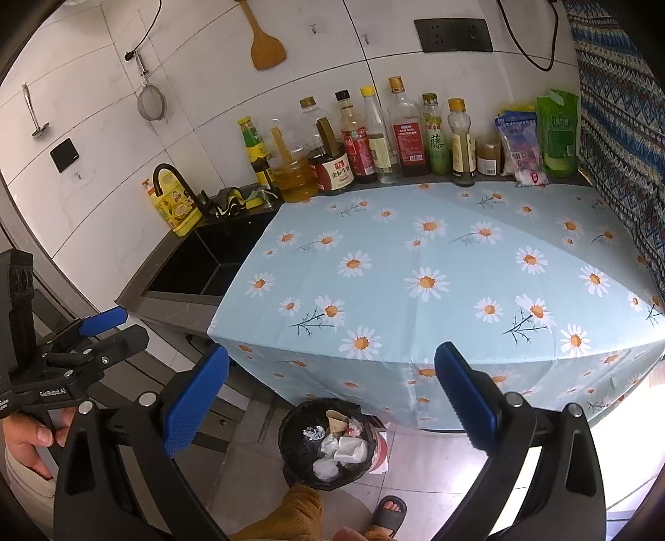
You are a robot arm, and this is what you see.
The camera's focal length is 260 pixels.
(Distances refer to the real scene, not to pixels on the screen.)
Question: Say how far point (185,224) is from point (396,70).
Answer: ~32.7 inches.

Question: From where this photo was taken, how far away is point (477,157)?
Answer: ~19.1 inches.

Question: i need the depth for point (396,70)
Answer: ~17.0 inches.

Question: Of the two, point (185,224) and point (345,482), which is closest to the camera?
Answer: Point (345,482).

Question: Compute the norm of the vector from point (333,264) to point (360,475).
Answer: ~19.0 inches.

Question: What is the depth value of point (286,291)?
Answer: ~17.4 inches.

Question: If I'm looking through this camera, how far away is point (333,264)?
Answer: ~17.9 inches.

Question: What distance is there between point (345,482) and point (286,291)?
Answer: ~18.0 inches.

